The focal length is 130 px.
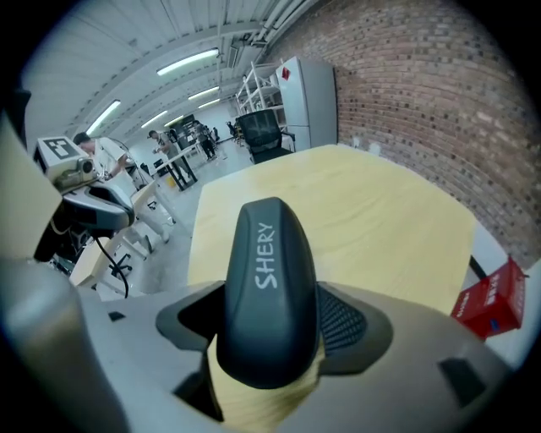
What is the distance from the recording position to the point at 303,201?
0.25 meters

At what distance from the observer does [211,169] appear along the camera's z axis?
10.314 feet

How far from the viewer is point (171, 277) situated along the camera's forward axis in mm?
1044

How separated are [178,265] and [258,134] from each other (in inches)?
70.31

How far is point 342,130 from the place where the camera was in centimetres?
147.3

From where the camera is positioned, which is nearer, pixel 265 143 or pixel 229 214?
pixel 229 214

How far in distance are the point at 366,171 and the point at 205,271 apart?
0.44 m

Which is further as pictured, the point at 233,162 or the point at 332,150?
the point at 233,162

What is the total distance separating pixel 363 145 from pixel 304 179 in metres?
1.68

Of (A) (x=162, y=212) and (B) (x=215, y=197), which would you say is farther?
(A) (x=162, y=212)

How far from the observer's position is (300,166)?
380 millimetres

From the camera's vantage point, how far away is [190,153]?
16.046ft

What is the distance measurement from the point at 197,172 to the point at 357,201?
407.6 centimetres

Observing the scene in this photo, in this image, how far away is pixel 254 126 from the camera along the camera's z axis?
1384mm

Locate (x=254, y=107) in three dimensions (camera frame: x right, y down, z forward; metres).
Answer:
(-0.455, -2.731, 2.546)

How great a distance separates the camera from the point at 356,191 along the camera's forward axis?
0.791ft

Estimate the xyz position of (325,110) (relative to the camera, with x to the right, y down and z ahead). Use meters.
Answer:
(0.669, -1.386, 1.275)

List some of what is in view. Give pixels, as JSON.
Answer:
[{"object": "case", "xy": [268, 283]}]
